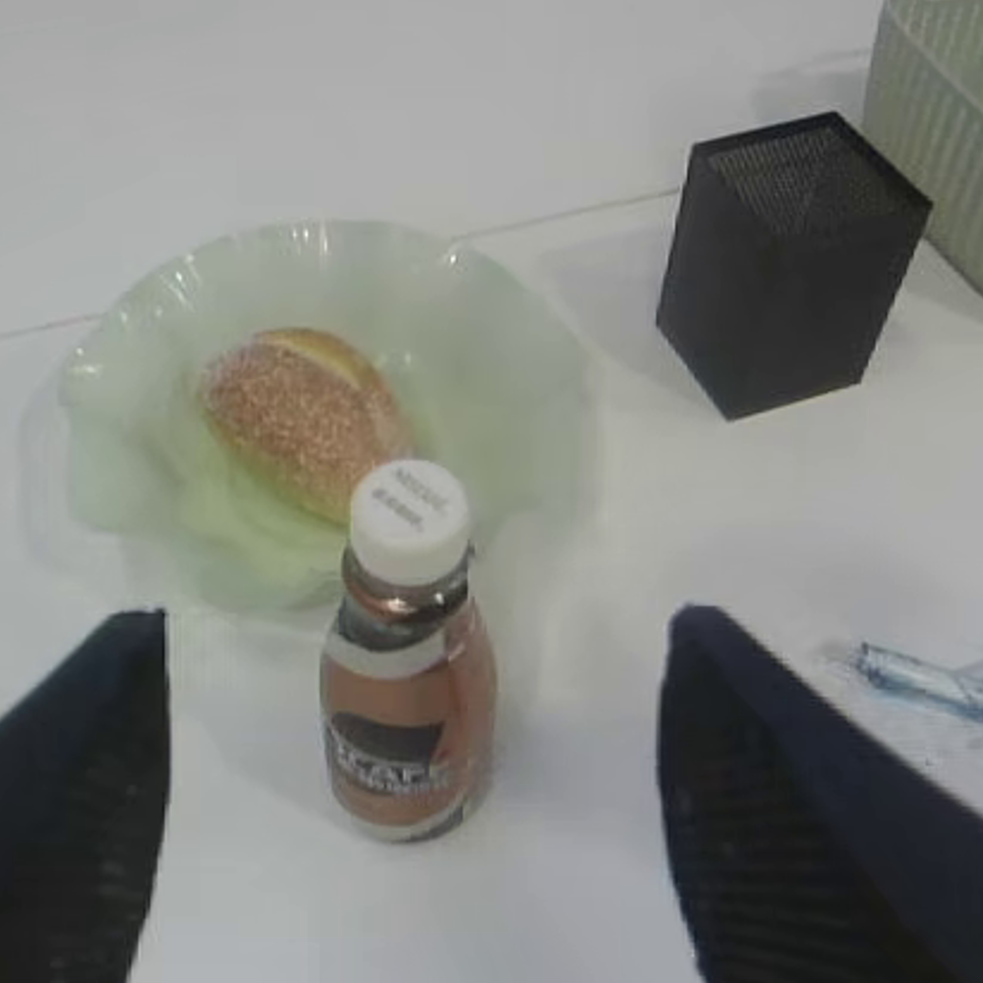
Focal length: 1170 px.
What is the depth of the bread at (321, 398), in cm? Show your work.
Actual size ≈ 6.6 cm
Edge pixels: (249, 471), (362, 358)
Apparent size = √((362 - 249)² + (471 - 358)²) = 160 px
Distance = focal length · actual size / apparent size = 1170 · 6.6 / 160 = 48.3 cm
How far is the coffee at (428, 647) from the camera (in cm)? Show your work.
Actual size ≈ 5.1 cm
Edge pixels: (320, 658), (491, 642)
Apparent size = √((491 - 320)² + (658 - 642)²) = 172 px
Distance = focal length · actual size / apparent size = 1170 · 5.1 / 172 = 34.7 cm
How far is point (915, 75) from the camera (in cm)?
58.6
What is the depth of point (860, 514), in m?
0.50
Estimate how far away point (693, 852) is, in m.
0.11
